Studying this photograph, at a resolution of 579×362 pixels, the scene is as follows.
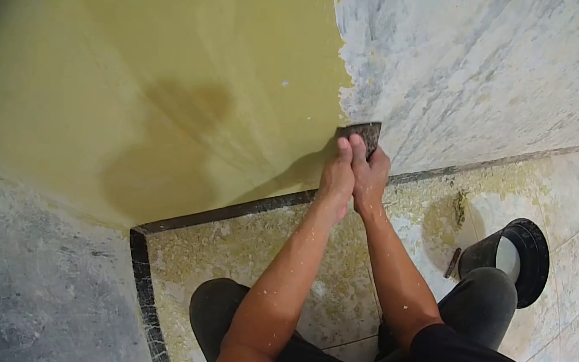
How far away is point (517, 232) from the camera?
501 millimetres

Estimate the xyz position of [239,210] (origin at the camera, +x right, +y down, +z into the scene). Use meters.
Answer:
(-0.139, 0.080, 0.708)

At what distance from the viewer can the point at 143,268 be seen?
0.691 metres

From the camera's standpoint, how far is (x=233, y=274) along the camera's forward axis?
71.3cm

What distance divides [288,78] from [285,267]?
235 millimetres

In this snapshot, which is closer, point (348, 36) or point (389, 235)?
point (348, 36)

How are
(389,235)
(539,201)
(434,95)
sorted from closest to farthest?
(434,95), (389,235), (539,201)

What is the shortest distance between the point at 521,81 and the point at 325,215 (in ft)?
1.284

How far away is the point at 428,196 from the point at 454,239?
0.165 m

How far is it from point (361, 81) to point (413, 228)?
0.566 metres

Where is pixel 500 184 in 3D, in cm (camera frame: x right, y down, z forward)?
(75.7, 0.0, 71.1)

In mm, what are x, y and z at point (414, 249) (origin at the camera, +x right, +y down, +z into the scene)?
(365, 202, 685)

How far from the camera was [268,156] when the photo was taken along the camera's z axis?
0.445 m

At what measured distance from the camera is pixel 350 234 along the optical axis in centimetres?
72.3

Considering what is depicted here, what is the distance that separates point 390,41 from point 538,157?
1.062 metres

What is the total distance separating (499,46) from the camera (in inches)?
8.35

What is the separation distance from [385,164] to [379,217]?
86mm

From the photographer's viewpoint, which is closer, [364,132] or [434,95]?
[434,95]

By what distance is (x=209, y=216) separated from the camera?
720 millimetres

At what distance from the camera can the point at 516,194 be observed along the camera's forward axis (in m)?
0.699

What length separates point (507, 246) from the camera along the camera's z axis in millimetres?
540

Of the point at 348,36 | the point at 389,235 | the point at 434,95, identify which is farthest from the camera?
the point at 389,235
